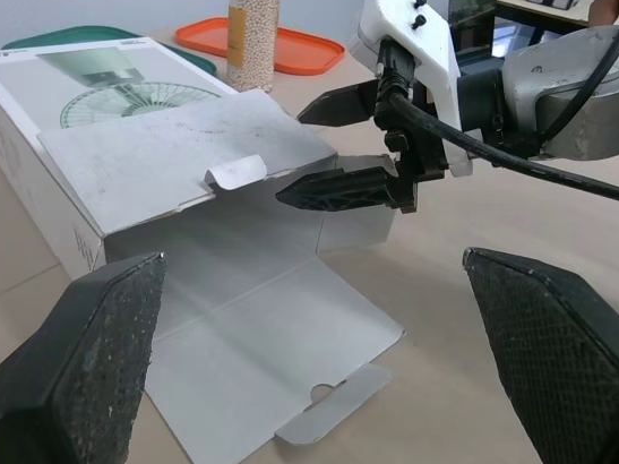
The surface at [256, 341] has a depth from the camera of 25.0 cm.
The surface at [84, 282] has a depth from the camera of 7.4 cm.
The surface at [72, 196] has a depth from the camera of 20.0 cm.
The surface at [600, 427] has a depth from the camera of 6.2 cm.
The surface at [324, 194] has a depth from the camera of 25.9 cm.
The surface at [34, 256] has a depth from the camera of 27.8 cm.
